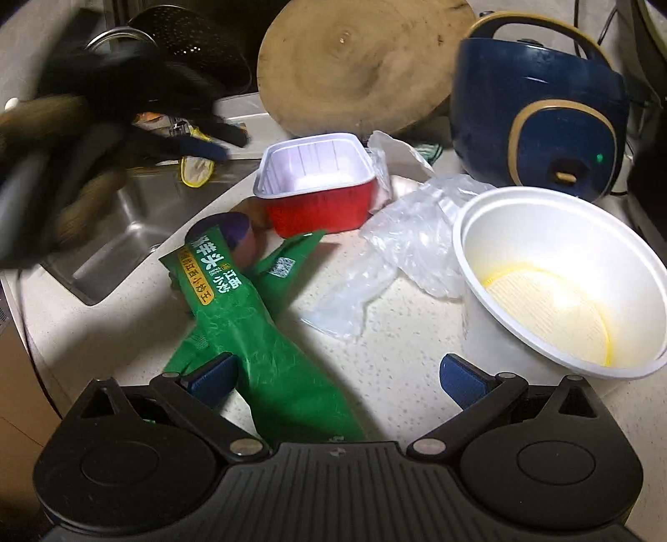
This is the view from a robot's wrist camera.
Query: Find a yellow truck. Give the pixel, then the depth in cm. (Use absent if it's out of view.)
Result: absent
Query: What is the distance between the white counter near (400, 346) and the surface at (393, 149), measured point to point? Use cm. No need to be exact. Reply in plain English. (Use absent if it's out of view.)
Result: Between the white counter near (400, 346) and the surface at (393, 149), the distance is 18 centimeters.
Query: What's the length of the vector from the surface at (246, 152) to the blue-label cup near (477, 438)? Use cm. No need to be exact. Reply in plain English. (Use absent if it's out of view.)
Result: absent
Query: Point to the blue rice cooker, then give the depth in cm. (Use absent if it's out of view.)
Result: (538, 109), 19 centimeters
Query: Please tell me the depth of the round wooden board near (359, 58) as seen from the camera. Use cm. No need to be exact. Reply in plain English. (Use absent if it's out of view.)
Result: The depth at the round wooden board near (359, 58) is 38 centimeters.
